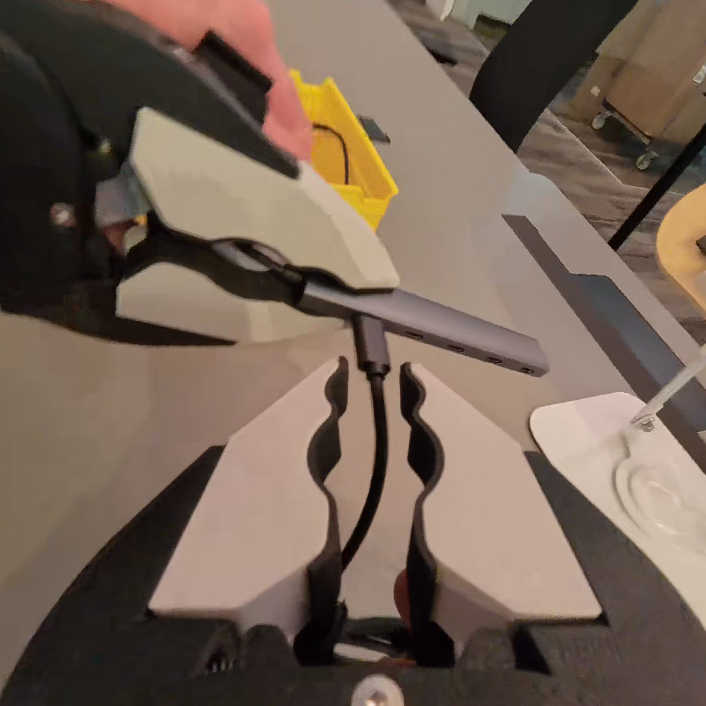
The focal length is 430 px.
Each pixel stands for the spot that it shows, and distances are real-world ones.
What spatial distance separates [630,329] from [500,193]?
0.296 meters

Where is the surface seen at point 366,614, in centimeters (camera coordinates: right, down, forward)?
(0.9, 16.1, 24.5)

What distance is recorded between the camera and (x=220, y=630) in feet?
0.189

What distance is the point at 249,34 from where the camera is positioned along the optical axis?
0.142 m

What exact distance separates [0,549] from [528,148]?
338.7 cm

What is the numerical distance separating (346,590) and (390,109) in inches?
31.90

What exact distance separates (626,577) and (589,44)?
123.5cm

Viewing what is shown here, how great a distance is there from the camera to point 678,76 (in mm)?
3035

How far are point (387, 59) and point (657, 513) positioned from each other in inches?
39.95

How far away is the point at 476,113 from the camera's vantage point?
0.938 m

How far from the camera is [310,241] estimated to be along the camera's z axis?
0.143 m

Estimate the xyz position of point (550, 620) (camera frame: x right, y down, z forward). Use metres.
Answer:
(0.029, 0.039, 0.057)

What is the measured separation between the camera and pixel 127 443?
285mm

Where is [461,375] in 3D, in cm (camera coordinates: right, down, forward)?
(10.5, 2.5, 40.8)

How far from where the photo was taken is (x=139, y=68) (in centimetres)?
11.0

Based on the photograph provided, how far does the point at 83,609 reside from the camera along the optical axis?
0.199ft

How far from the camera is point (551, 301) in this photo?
0.537 meters
